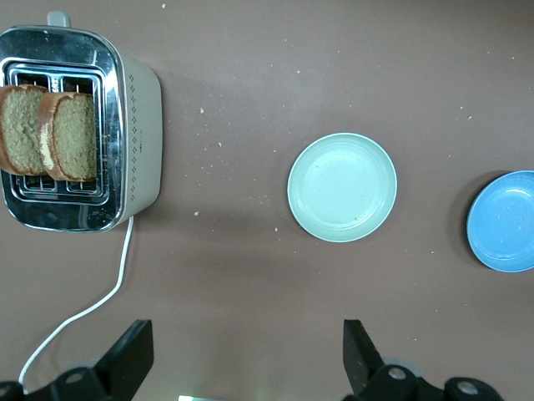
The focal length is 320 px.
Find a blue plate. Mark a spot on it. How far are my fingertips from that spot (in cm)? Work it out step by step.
Where the fingertips would meet: at (249, 326), depth ≈ 16.4 cm
Blue plate: at (505, 220), depth ≈ 61.5 cm
Ahead = object depth - fingertip depth = 61.5 - 16.4 = 45.1 cm
Right of the fingertips ≈ 46.3 cm
Down from the fingertips ≈ -3.0 cm
Total distance = sqrt(ahead^2 + right^2 + down^2) = sqrt(45.1^2 + 46.3^2 + (-3.0)^2) = 64.7 cm
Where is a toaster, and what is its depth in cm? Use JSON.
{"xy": [143, 125], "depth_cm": 45.7}
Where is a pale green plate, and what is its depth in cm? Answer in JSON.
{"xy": [342, 188], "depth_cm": 59.6}
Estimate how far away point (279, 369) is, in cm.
67.1
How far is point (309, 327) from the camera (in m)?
0.654
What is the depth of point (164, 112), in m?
0.564
